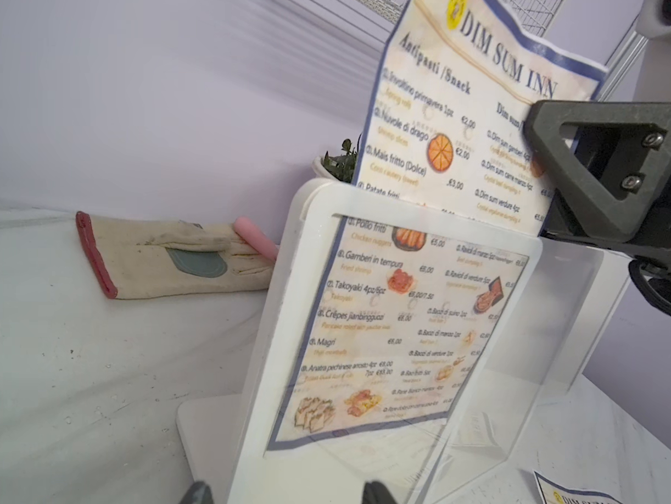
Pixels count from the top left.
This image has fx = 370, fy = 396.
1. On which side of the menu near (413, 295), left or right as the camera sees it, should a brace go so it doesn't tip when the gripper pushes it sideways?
right
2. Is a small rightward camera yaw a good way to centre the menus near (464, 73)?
yes
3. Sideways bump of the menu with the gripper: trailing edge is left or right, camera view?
left
